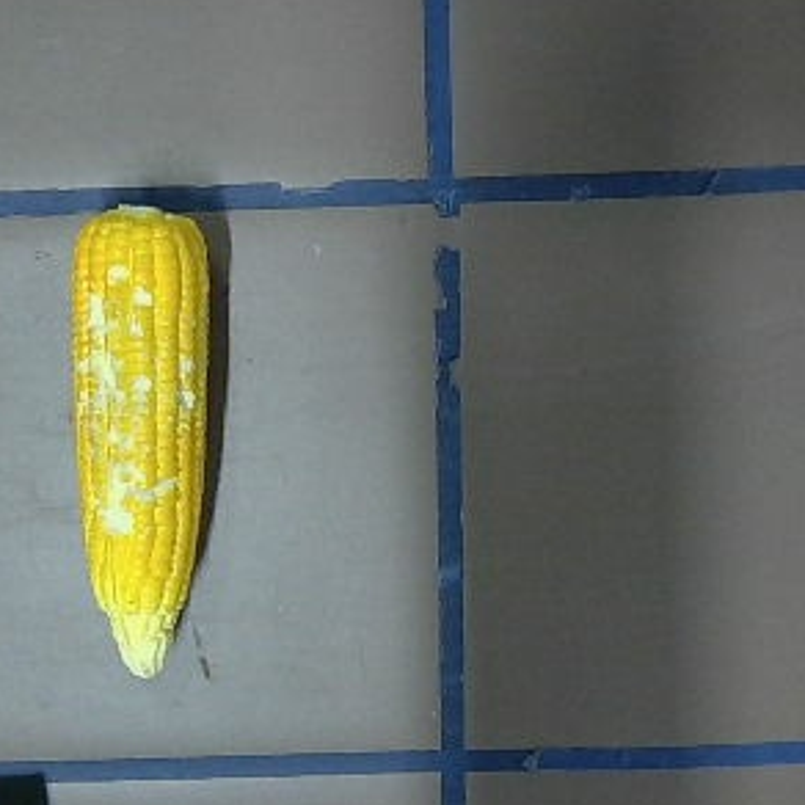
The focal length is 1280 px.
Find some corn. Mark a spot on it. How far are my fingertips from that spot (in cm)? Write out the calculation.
Where the fingertips would meet: pixel (429, 800), depth: about 16.0 cm
Corn: pixel (144, 434), depth: about 46.1 cm
Forward = object depth - fingertip depth = 46.1 - 16.0 = 30.1 cm
Right of the fingertips: about -7.9 cm
Down from the fingertips: about -2.4 cm
Straight-line distance = sqrt(forward^2 + right^2 + down^2) = sqrt(30.1^2 + (-7.9)^2 + (-2.4)^2) = 31.2 cm
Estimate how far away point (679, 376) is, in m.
0.505
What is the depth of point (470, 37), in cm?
48.1
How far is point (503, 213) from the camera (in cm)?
49.3
